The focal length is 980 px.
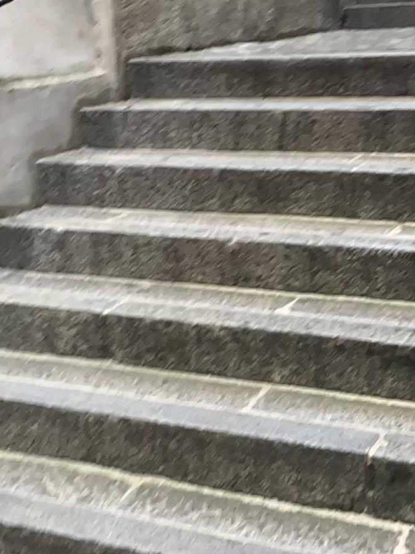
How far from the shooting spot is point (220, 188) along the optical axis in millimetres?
3321

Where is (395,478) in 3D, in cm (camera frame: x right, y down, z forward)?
(42, 45, 224)

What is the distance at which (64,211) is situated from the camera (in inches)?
128

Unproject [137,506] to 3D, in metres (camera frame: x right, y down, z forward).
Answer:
(-0.17, 0.54, 2.36)

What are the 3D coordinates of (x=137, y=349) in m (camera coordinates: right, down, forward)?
(-0.20, 0.21, 2.85)

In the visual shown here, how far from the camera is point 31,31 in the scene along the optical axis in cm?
357

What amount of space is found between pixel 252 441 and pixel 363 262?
0.77 meters

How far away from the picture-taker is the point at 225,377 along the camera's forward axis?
8.73ft

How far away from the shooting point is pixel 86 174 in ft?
11.5

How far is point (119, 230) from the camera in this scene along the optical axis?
3129 mm

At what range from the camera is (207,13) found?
4.58 m

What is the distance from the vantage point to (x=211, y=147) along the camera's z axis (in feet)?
11.5

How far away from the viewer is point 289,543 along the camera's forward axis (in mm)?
2190
